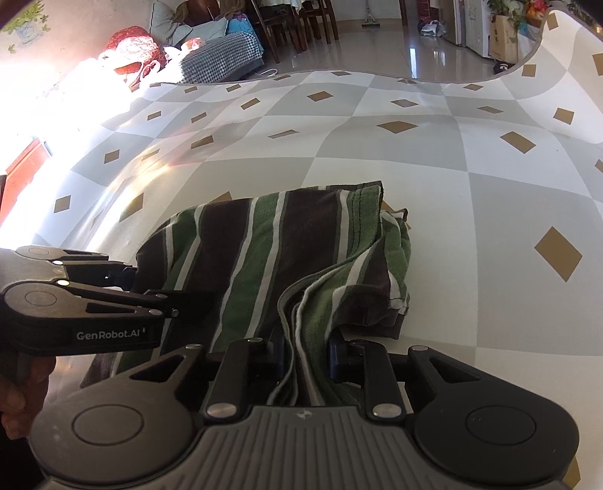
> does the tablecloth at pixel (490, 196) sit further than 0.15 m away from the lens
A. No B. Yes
B.
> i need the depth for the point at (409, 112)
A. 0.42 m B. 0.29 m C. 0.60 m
A.
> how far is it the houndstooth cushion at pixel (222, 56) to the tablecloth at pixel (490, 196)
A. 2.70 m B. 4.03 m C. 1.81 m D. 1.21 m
C.
